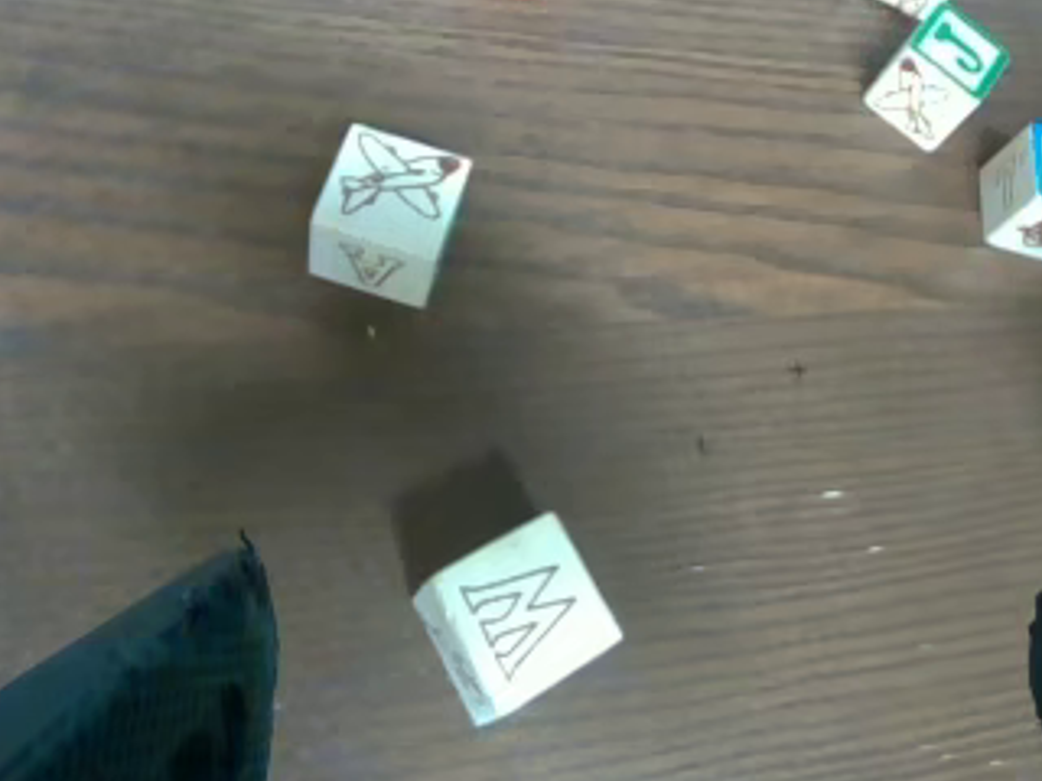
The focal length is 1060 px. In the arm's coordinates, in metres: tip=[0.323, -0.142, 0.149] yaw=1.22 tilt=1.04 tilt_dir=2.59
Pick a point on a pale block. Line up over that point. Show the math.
Pale block: at (509, 606)
Spot straight below the gripper: (407, 756)
Gap right in the picture ≈ 0.013 m
Gap up in the picture ≈ 0.026 m
Picture right, in the arm's axes = (cos(yaw), sin(yaw)) = (cos(1.22), sin(1.22)) = (0.344, 0.939)
Picture up, in the arm's axes = (-sin(yaw), cos(yaw)) = (-0.939, 0.344)
Move = gap right · picture right + gap up · picture up = 0.013 · (0.344, 0.939) + 0.026 · (-0.939, 0.344) = (-0.020, 0.021) m
New position = tip + move = (0.323, -0.142) + (-0.020, 0.021) = (0.303, -0.121) m
Distance to move = √((-0.020)² + 0.021²) = 0.029 m
Lined up before the move (within 0.02 m)? 0.029 ≥ 0.02, so no
